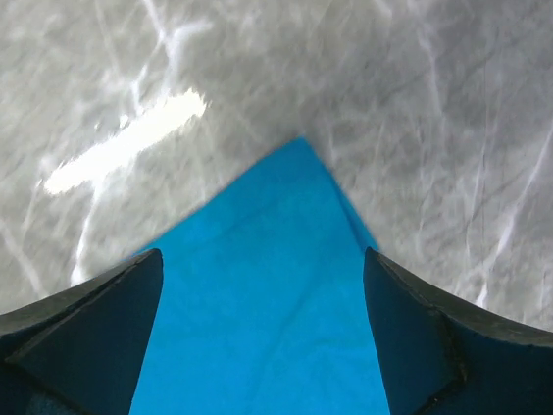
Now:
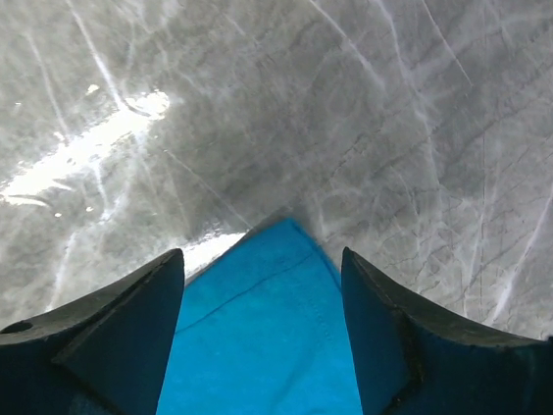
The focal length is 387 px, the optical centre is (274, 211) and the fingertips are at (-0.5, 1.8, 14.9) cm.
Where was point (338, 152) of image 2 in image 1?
[348, 78]
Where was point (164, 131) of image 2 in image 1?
[194, 54]
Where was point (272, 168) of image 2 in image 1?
[287, 91]
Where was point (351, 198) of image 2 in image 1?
[359, 124]
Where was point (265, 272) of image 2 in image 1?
[278, 193]
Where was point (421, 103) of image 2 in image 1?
[425, 32]
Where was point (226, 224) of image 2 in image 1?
[244, 144]
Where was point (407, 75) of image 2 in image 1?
[412, 4]
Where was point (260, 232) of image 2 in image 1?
[276, 153]
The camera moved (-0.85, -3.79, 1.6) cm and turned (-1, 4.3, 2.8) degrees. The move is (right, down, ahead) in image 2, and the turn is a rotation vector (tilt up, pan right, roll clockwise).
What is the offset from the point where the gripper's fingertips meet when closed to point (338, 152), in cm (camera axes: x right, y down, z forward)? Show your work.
Same point in image 1: (348, 78)
Lens distortion: small
With the camera's turn undone = (348, 78) rotated by (1, -4.3, -2.8) degrees = (312, 69)
Parallax in y = 69 - 152 = -83 px
Pixels from centre = 69 - 211 = -142 px
Depth = (focal length × move down - pixels from centre × move ahead) / parallax = (387 × (-3.79) - (-142) × 1.6) / (-83) = (-1466.73 - (-227.2)) / (-83) = -1239.53 / (-83) = 14.9 cm
Right of the camera = (x - centre x) × depth / focal length = (338 - 274) × 14.9 / 387 = 2.5 cm
Down from the camera = (y - centre y) × depth / focal length = (152 - 211) × 14.9 / 387 = -2.3 cm
From the fingertips = (right, down, depth) - fingertips = (2.5, -2.3, 14.9) - (-0.5, 1.8, 14.9) = (3.0, -4.1, 0.0) cm
Between the fingers? no
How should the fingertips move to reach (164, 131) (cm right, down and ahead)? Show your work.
Same point in image 1: (194, 54)
Lens distortion: small
With the camera's turn undone = (194, 54) rotated by (1, -4.3, -2.8) degrees = (154, 48)
Parallax in y = 48 - 131 = -83 px
Pixels from centre = 48 - 211 = -163 px
Depth = (focal length × move down - pixels from centre × move ahead) / parallax = (387 × (-3.79) - (-163) × 1.6) / (-83) = (-1466.73 - (-260.8)) / (-83) = -1205.93 / (-83) = 14.5 cm
Right of the camera = (x - centre x) × depth / focal length = (164 - 274) × 14.5 / 387 = -4.1 cm
Down from the camera = (y - centre y) × depth / focal length = (131 - 211) × 14.5 / 387 = -3.0 cm
From the fingertips = (right, down, depth) - fingertips = (-4.1, -3.0, 14.5) - (-0.5, 1.8, 14.9) = (-3.6, -4.8, -0.4) cm
Between the fingers? no
